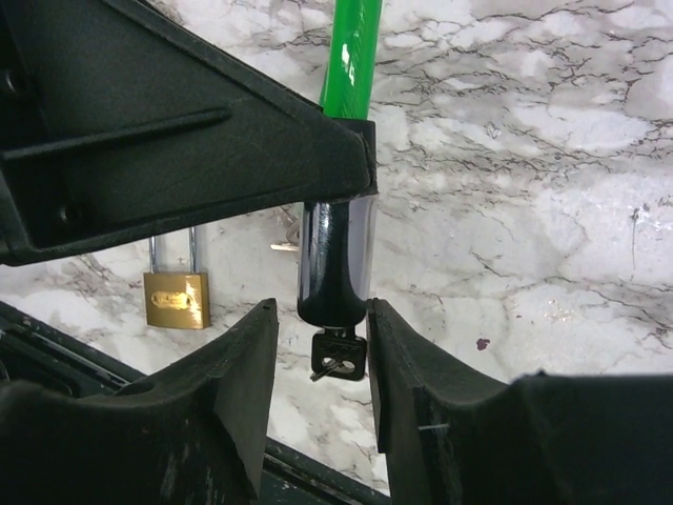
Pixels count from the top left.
viewer distance to the spot at column 550, row 35: 24.9 centimetres
distance from camera to the spot at column 507, row 142: 26.3 centimetres
direct distance the key at column 339, row 356–the spot at column 22, row 99: 10.5 centimetres
depth at the key at column 339, row 356: 13.0 centimetres
the barrel at column 334, row 258 camera range: 11.4 centimetres
the spot at column 22, row 99 depth (from camera): 9.1 centimetres
farther of the spot at column 102, row 193 and the spot at column 273, row 291: the spot at column 273, row 291
the spot at column 345, row 41 camera range: 10.2 centimetres
